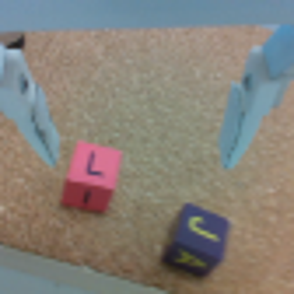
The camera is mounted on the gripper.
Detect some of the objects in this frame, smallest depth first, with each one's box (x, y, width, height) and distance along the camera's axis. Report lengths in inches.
1. purple letter cube: [164, 203, 64, 73]; 9.8 in
2. pink letter cube: [63, 140, 59, 70]; 10.2 in

